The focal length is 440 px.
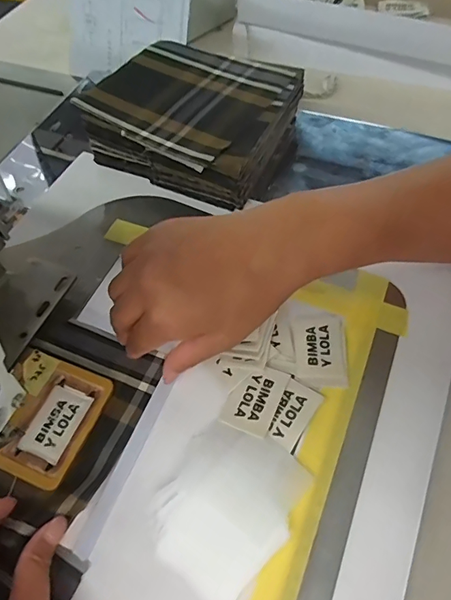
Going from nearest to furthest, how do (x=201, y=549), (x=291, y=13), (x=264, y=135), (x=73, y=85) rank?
(x=201, y=549) → (x=264, y=135) → (x=291, y=13) → (x=73, y=85)

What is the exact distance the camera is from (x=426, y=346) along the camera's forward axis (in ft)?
1.06

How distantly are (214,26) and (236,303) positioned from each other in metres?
0.53

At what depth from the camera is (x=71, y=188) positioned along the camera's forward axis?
434mm

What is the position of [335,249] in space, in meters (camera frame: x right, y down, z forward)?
(0.064, -0.030, 0.257)

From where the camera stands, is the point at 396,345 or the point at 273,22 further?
the point at 273,22

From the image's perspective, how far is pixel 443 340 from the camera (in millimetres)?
326

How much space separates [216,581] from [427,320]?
0.23m

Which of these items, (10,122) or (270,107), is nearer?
(270,107)

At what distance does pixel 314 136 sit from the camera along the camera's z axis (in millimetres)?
454

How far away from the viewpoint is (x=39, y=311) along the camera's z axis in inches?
13.60

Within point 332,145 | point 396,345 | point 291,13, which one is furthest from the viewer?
point 291,13

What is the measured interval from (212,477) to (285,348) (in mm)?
104

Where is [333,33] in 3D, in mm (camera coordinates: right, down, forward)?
(122, -302, 497)

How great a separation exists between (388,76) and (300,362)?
1.324 ft

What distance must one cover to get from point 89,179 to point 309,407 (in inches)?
12.16

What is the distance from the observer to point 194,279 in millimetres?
252

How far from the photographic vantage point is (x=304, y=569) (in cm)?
25.4

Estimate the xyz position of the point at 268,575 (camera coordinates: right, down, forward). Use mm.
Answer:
(24, 158, 252)

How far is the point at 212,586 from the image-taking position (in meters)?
0.25

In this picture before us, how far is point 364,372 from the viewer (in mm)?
315

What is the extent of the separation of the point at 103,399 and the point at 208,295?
0.12 meters

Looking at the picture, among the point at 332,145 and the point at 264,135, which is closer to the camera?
the point at 264,135
